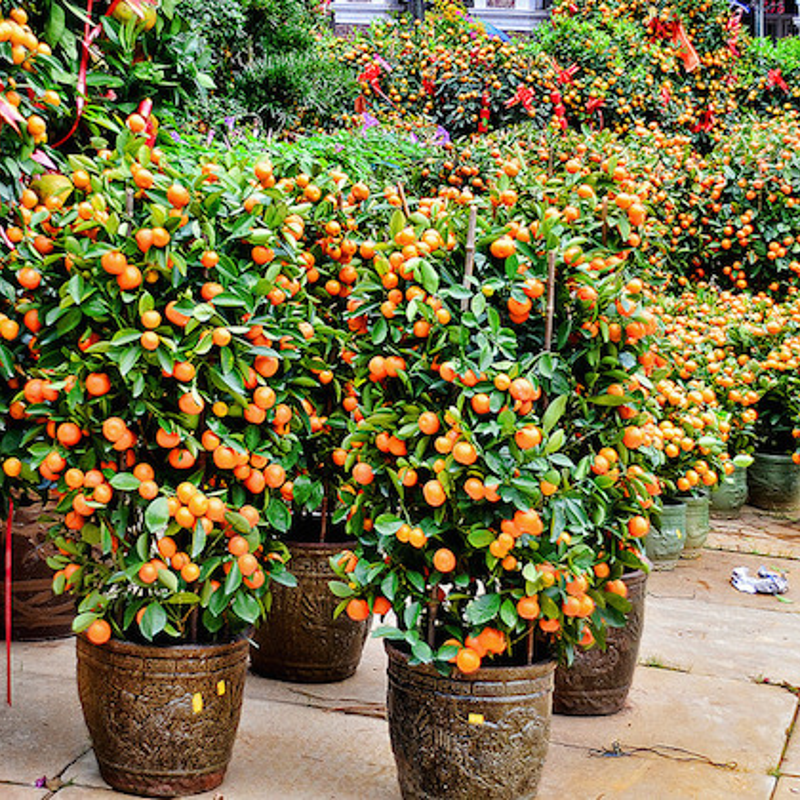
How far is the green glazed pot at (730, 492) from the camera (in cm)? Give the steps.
Edge pixels: (737, 467), (737, 517)
Real size ≈ 25.7 cm
Apparent size = 517 - 467 = 50 px
Focal length ≈ 1280 px
Distance from the camera = focal length × real size / apparent size = 1280 × 25.7 / 50 = 657.9 cm
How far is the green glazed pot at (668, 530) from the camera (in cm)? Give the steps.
Edge pixels: (680, 501), (657, 568)
Real size ≈ 31.1 cm
Apparent size = √((680 - 657)² + (568 - 501)²) = 71 px
Distance from the camera = focal length × real size / apparent size = 1280 × 31.1 / 71 = 560.7 cm
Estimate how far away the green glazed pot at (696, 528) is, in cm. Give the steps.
Edge pixels: (696, 494), (697, 554)
Real size ≈ 27.1 cm
Apparent size = √((697 - 696)² + (554 - 494)²) = 60 px
Distance from the camera = focal length × real size / apparent size = 1280 × 27.1 / 60 = 578.1 cm
